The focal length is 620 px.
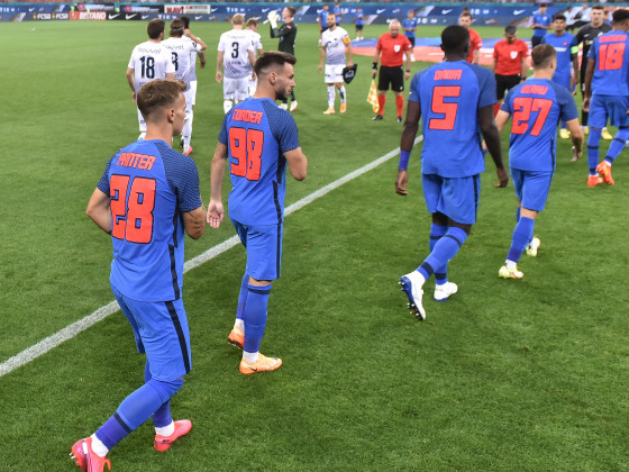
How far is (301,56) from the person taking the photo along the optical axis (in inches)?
941

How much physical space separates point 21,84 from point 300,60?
375 inches

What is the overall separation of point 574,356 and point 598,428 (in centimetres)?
87

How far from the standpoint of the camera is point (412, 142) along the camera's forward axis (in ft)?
17.3

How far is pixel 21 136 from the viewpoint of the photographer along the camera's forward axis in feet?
38.6

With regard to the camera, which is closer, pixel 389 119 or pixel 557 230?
pixel 557 230

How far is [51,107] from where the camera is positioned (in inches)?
574

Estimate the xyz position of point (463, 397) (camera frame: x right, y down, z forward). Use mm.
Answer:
(1001, 1083, 4110)

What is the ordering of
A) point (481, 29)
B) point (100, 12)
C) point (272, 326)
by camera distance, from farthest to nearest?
point (100, 12), point (481, 29), point (272, 326)

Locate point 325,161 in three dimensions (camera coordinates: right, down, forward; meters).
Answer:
(0.18, -1.24, 10.19)

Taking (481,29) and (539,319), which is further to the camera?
(481,29)

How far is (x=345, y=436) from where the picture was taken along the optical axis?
3.76m

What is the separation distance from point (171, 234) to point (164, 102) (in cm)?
68

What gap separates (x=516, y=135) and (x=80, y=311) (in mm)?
4255

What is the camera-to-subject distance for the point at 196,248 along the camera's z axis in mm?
6789

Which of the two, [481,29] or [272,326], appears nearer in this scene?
[272,326]

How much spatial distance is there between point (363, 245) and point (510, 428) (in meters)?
3.25

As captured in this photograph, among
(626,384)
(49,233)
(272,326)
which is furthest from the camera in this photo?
(49,233)

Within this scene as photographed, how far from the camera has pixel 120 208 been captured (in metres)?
3.17

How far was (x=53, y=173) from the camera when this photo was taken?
371 inches

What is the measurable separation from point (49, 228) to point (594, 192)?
7127 millimetres

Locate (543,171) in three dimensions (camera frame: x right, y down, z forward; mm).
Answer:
(2142, -605, 5706)

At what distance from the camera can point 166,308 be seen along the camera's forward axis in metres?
3.27
